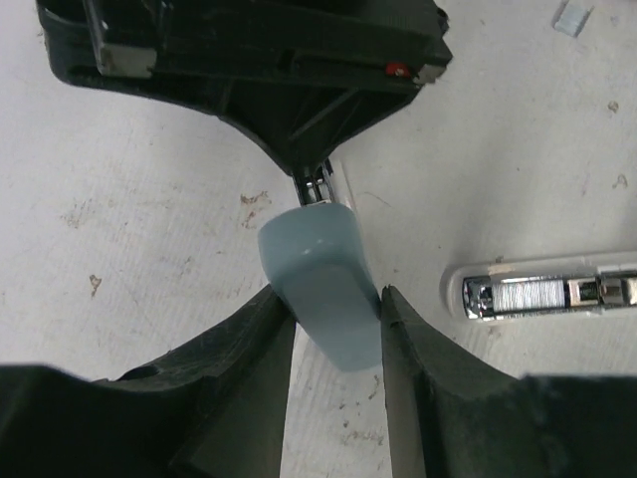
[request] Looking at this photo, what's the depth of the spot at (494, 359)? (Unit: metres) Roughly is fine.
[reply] It's 0.21 metres away.
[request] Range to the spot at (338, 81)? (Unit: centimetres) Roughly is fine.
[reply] 12 centimetres, roughly.
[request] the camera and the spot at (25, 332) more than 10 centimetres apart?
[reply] yes
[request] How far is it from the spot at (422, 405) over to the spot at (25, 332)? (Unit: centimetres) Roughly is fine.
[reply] 25 centimetres or so.
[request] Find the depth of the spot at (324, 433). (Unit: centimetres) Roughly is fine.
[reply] Depth: 22 centimetres.
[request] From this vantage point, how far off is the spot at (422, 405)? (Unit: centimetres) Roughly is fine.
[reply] It's 6 centimetres away.
